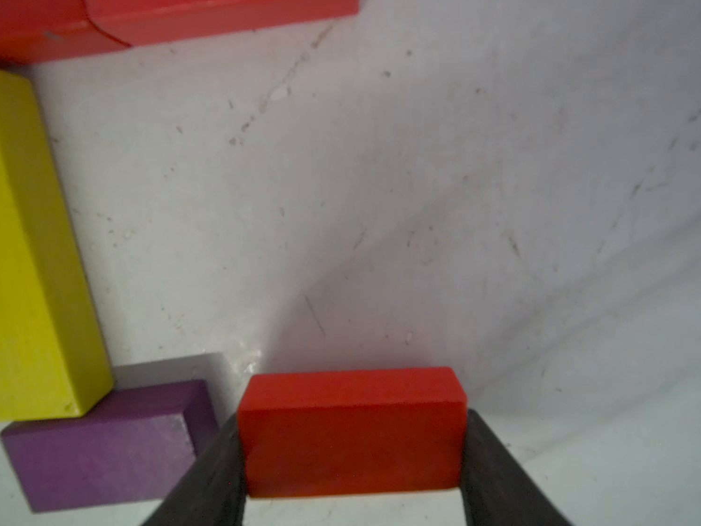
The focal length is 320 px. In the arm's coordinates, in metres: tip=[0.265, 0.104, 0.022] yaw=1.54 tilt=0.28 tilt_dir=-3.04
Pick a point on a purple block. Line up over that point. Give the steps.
Purple block: pixel (99, 447)
Where the gripper would land: (353, 430)
Gap right in the image ~ -0.076 m
Gap up in the image ~ -0.004 m
Image right, in the arm's axes = (cos(yaw), sin(yaw)) = (cos(1.54), sin(1.54)) = (0.031, 1.000)
Image up, in the arm's axes = (-sin(yaw), cos(yaw)) = (-1.000, 0.031)
Move = gap right * image right + gap up * image up = -0.076 * (0.031, 1.000) + (-0.004) * (-1.000, 0.031) = (0.002, -0.076) m
Target = tip + move = (0.265, 0.104) + (0.002, -0.076) = (0.267, 0.028) m
Distance to move = sqrt(0.002**2 + (-0.076)**2) = 0.076 m
Already lined up (within 0.02 m)? 0.076 >= 0.02, so no
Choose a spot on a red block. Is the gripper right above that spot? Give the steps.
Red block: pixel (351, 409)
Where the gripper would land: (353, 430)
Gap right in the image ~ 0.000 m
Gap up in the image ~ 0.014 m
Image right, in the arm's axes = (cos(yaw), sin(yaw)) = (cos(1.54), sin(1.54)) = (0.031, 1.000)
Image up, in the arm's axes = (-sin(yaw), cos(yaw)) = (-1.000, 0.031)
Move = gap right * image right + gap up * image up = 0.000 * (0.031, 1.000) + 0.014 * (-1.000, 0.031) = (-0.014, 0.000) m
Target = tip + move = (0.265, 0.104) + (-0.014, 0.000) = (0.251, 0.104) m
Distance to move = sqrt((-0.014)**2 + 0.000**2) = 0.014 m
Lined up (within 0.02 m)? 0.014 < 0.02, so yes
